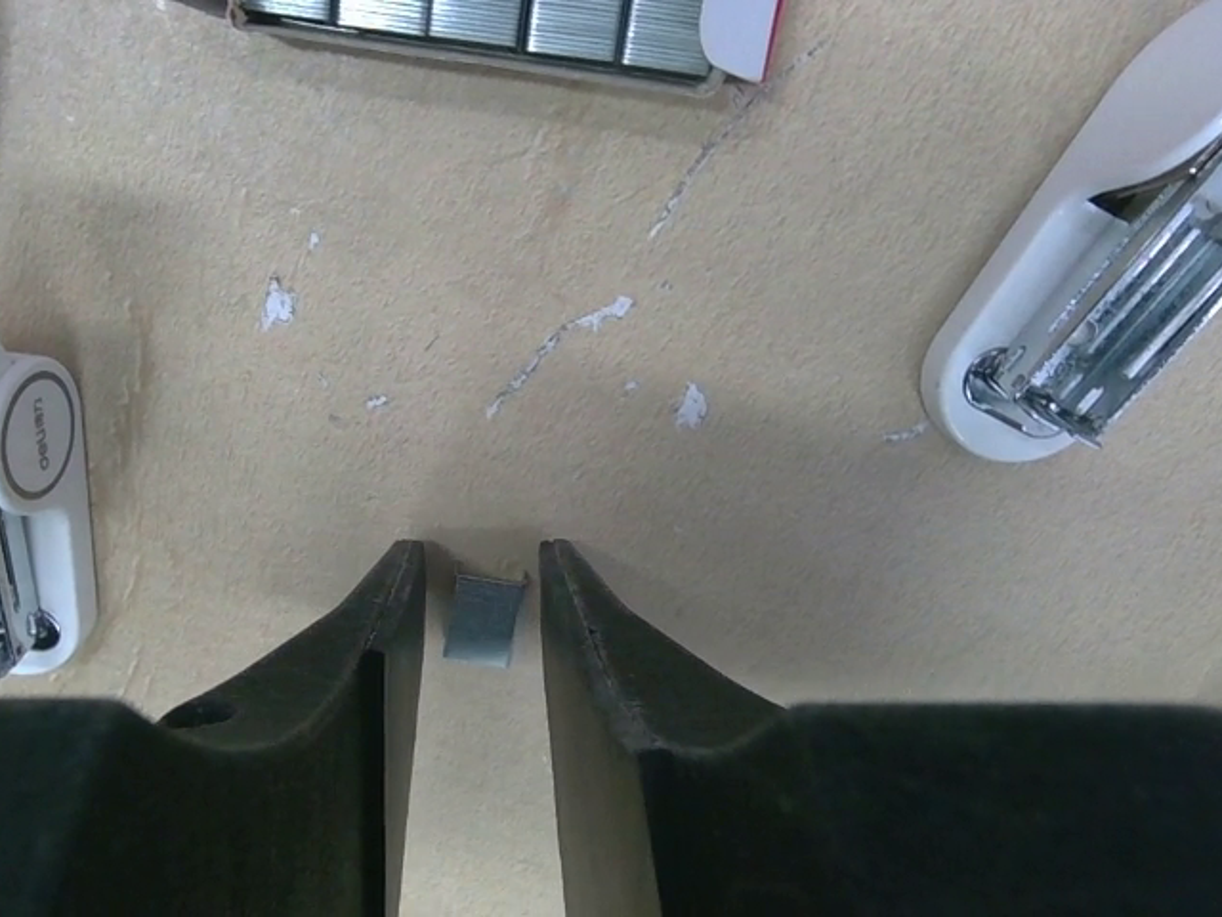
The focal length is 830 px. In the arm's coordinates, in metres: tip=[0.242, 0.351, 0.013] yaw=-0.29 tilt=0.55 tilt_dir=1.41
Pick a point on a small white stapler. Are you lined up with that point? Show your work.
Small white stapler: pixel (1146, 230)
Going straight down, the gripper lands at: (483, 549)
Offset right in the picture ~ 0.090 m
Offset up in the picture ~ 0.058 m
Picture right, in the arm's axes = (cos(yaw), sin(yaw)) = (cos(-0.29), sin(-0.29)) = (0.958, -0.286)
Picture up, in the arm's axes = (-sin(yaw), cos(yaw)) = (0.286, 0.958)
Move = offset right * picture right + offset up * picture up = 0.090 * (0.958, -0.286) + 0.058 * (0.286, 0.958) = (0.103, 0.030) m
Target = tip + move = (0.242, 0.351) + (0.103, 0.030) = (0.345, 0.381) m
Length of the move = sqrt(0.103**2 + 0.030**2) = 0.107 m
Lined up (within 0.02 m)? 0.107 >= 0.02, so no
